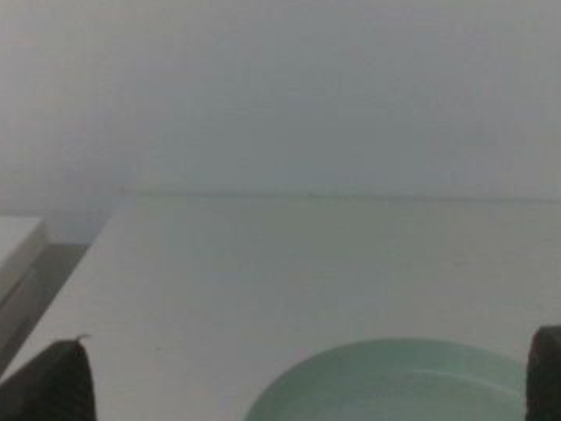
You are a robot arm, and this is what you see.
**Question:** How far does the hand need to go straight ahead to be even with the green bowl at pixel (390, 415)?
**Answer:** Approximately 8.6 in.

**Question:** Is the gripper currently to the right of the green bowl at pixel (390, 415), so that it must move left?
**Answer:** No

